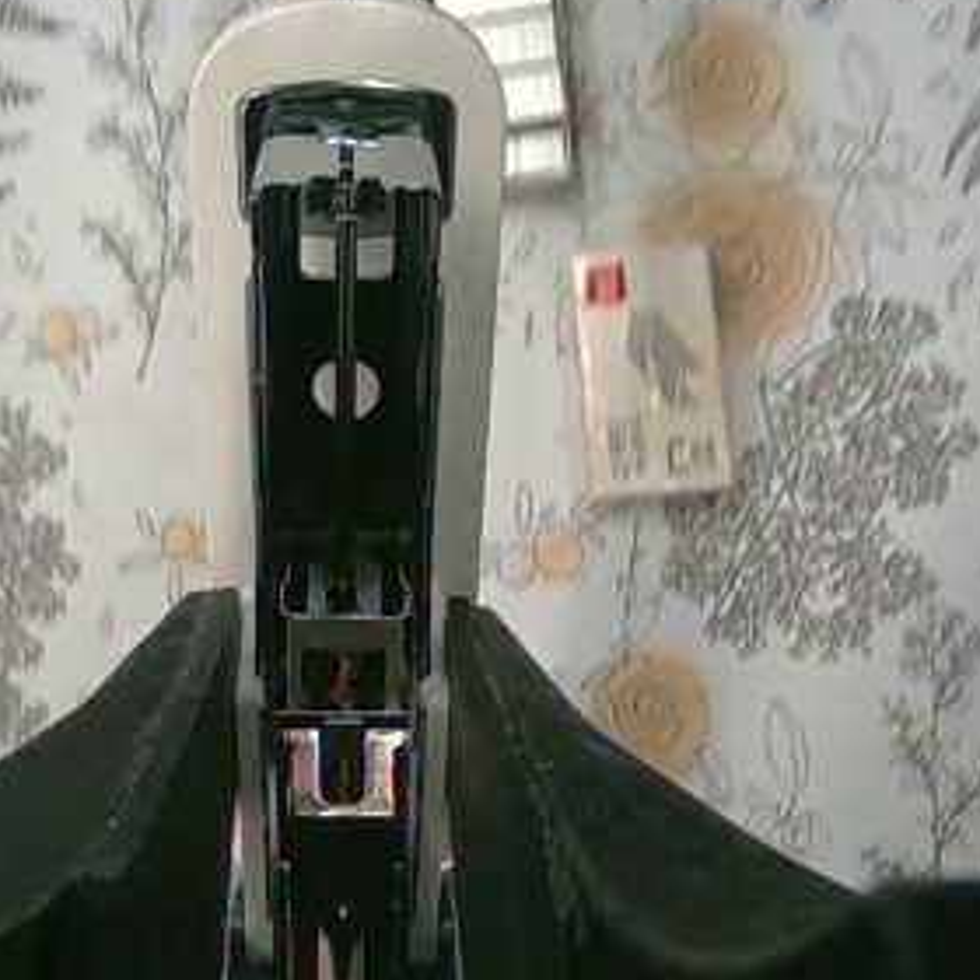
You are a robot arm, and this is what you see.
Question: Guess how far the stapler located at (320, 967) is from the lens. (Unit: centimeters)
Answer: ~13.6 centimeters

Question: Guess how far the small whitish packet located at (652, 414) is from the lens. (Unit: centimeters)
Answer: ~29.5 centimeters

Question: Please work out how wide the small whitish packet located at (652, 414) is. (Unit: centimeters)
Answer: ~2.9 centimeters

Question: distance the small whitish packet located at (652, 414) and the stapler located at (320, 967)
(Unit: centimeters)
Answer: ~18.3 centimeters

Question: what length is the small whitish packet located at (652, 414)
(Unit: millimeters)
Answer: ~54 millimeters

